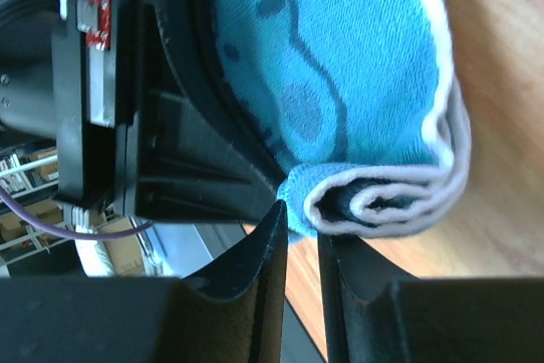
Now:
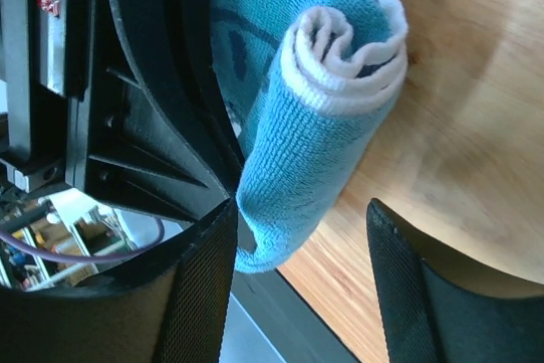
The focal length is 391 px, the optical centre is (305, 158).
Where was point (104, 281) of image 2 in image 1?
on the gripper
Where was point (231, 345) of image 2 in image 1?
hidden
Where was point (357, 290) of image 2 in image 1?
out of view
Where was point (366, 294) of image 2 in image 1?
out of view
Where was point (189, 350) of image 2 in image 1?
on the gripper
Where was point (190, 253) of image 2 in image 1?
on the gripper
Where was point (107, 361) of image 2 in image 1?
on the gripper
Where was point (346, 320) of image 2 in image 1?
out of view
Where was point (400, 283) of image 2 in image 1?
on the gripper
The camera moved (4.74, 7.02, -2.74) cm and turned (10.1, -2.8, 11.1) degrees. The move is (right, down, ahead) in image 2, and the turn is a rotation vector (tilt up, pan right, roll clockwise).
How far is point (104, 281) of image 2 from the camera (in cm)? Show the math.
Same point in image 1: it moves with the camera, so can't triangulate
Estimated depth ≈ 7.6 cm
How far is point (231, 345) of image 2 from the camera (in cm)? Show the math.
Same point in image 1: hidden, so can't triangulate
Estimated depth ≈ 52.8 cm
